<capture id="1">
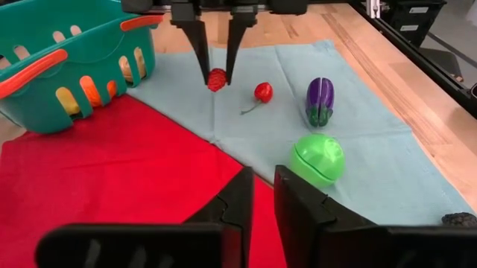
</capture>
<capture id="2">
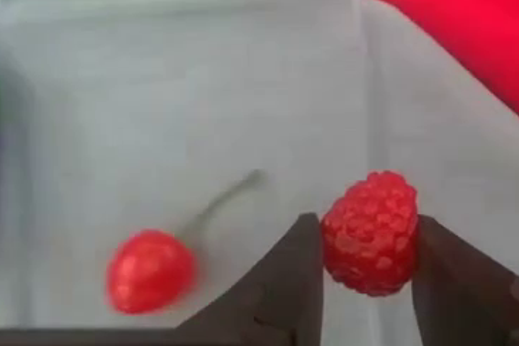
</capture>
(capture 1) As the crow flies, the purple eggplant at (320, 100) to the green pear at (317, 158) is 0.102 meters.
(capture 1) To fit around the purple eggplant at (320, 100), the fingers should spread 0.032 meters.
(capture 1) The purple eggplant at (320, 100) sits 0.283 meters from the camera.
